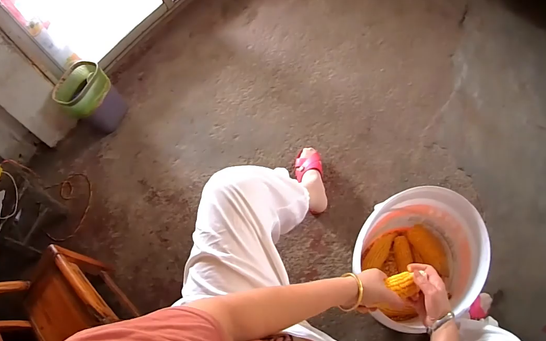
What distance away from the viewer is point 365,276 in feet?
1.73

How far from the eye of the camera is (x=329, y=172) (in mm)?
1122

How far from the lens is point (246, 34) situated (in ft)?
4.97

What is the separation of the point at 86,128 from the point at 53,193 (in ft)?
1.28

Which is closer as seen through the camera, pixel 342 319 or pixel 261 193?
pixel 261 193

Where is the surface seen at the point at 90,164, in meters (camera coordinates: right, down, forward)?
(-0.883, -0.018, 1.385)

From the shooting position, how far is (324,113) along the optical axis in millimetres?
1222

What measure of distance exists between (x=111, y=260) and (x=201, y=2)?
1.47m

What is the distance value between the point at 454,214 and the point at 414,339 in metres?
0.45

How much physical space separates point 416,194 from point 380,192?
0.35 m

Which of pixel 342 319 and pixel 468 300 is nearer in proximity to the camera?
pixel 468 300

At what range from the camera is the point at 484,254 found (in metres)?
0.58

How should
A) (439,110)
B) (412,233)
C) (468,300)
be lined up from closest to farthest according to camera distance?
(468,300), (412,233), (439,110)

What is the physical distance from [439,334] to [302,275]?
22.12 inches

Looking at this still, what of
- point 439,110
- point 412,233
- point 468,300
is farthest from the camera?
point 439,110

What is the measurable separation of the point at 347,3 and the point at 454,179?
3.372ft

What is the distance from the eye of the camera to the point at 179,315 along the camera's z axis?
1.054ft

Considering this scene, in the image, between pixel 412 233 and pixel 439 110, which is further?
pixel 439 110

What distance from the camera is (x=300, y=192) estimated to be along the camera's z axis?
84.2 cm

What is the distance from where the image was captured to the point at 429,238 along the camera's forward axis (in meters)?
0.82

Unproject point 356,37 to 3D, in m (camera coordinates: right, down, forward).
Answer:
(0.411, -0.598, 1.363)

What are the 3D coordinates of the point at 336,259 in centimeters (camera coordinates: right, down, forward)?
(20.5, 27.6, 96.8)

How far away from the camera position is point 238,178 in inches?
25.60
